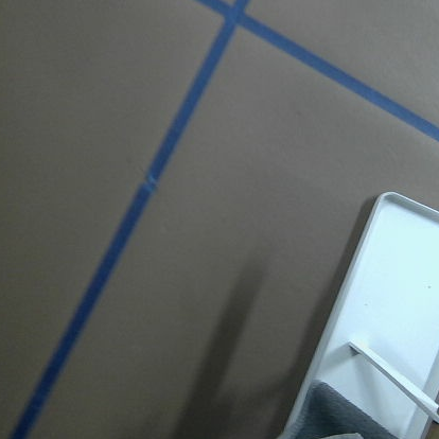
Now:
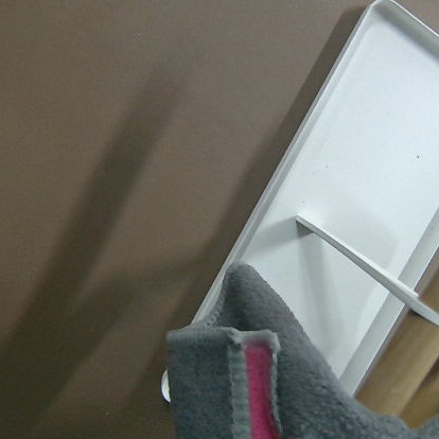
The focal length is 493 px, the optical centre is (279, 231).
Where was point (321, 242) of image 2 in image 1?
[369, 357]
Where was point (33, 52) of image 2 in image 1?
[171, 265]
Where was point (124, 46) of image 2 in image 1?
[226, 251]
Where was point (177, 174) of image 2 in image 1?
[266, 326]
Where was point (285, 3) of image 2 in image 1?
[324, 205]
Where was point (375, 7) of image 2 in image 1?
[384, 197]
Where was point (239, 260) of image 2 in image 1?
[315, 378]
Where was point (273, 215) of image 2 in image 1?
[333, 344]
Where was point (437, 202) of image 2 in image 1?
out of view
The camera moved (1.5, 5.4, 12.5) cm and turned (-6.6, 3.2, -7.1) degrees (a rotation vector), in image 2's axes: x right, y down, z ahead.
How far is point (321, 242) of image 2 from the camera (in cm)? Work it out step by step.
Same point in image 1: (369, 357)
Lens distortion: small
Without the rotation = (369, 357) rotated by (6.6, -3.2, 7.1) degrees = (327, 305)
Parallax in y = 305 - 242 = 63 px
Pixels from centre = 305 - 231 = 74 px
Depth = (focal length * move down - pixels from centre * move ahead) / parallax = (493 * 5.4 - 74 * 12.5) / 63 = (2662.2 - 925) / 63 = 1737.2 / 63 = 27.6 cm
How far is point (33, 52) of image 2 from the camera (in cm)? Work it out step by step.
Same point in image 1: (171, 265)
Lens distortion: small
Without the rotation = (171, 265) rotated by (6.6, -3.2, 7.1) degrees = (142, 193)
Parallax in y = 193 - 52 = 141 px
Pixels from centre = 193 - 231 = -38 px
Depth = (focal length * move down - pixels from centre * move ahead) / parallax = (493 * 5.4 - (-38) * 12.5) / 141 = (2662.2 - (-475)) / 141 = 3137.2 / 141 = 22.2 cm
